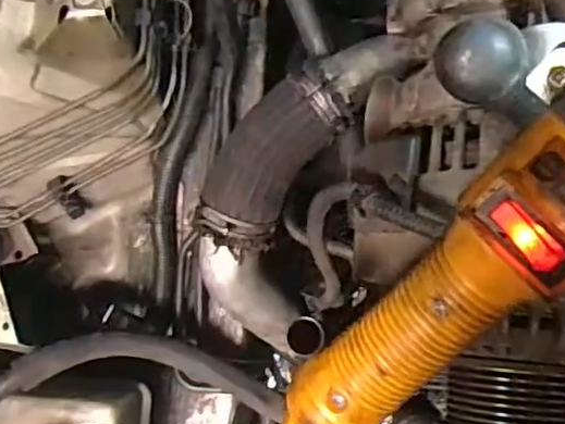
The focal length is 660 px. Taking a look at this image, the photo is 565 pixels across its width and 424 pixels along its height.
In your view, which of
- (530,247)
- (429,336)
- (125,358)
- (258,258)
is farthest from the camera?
(125,358)

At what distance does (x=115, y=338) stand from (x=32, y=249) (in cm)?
12.3

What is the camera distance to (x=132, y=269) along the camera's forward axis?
0.678 metres

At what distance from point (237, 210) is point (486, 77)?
313mm

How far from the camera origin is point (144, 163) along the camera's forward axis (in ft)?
2.148

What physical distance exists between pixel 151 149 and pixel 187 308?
0.161 m

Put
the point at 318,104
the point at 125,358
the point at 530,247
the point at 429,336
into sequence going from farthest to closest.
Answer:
the point at 125,358 → the point at 318,104 → the point at 429,336 → the point at 530,247

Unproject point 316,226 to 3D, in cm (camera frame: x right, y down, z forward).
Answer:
(1.5, 0.7, 29.6)

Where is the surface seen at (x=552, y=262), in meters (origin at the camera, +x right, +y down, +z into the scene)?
(0.074, 0.014, 0.182)

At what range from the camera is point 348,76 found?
519 mm

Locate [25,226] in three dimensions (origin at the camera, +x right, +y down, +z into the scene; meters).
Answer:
(-0.245, 0.014, 0.634)

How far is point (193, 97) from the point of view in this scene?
2.079ft

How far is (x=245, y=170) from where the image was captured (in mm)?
523

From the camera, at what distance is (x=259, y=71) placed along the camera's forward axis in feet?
2.159

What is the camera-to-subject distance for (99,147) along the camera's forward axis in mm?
627

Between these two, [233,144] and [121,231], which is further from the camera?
[121,231]

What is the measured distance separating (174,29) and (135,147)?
0.122 meters

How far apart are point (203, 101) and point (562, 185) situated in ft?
1.641

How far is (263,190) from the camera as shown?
0.526 m

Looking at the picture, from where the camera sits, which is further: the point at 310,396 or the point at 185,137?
the point at 185,137

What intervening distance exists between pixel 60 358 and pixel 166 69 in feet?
0.875

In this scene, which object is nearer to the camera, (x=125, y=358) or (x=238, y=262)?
(x=238, y=262)

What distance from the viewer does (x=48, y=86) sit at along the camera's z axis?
58.5 centimetres
